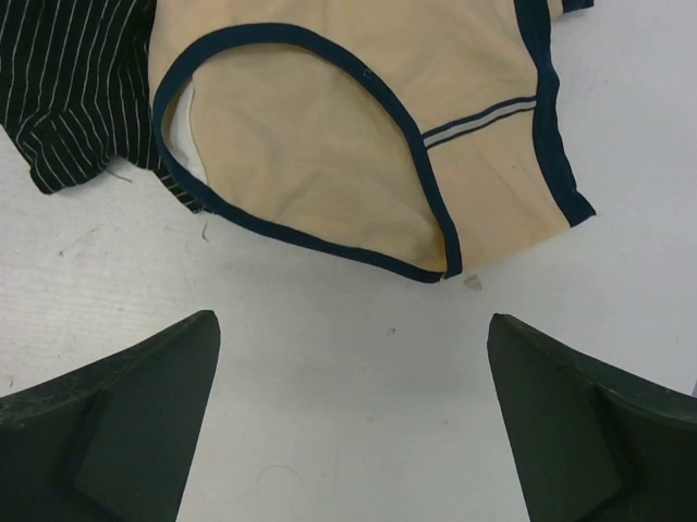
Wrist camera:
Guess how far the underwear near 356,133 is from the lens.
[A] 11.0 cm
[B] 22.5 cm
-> B
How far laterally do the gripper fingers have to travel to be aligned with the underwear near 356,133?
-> 0.1 cm to the right
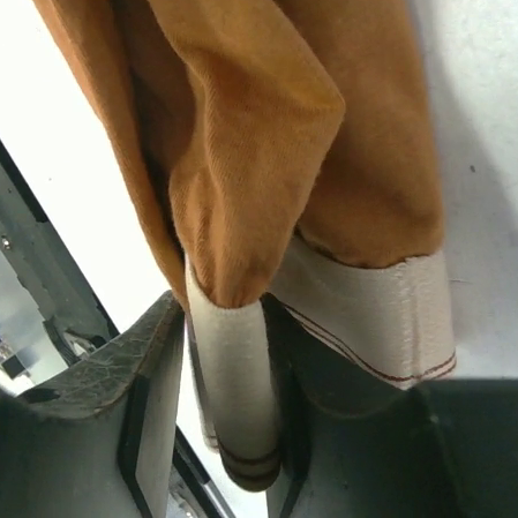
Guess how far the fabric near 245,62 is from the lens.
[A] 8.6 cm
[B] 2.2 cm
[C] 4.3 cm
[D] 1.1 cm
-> A
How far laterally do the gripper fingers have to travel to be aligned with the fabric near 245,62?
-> 0.6 cm to the right
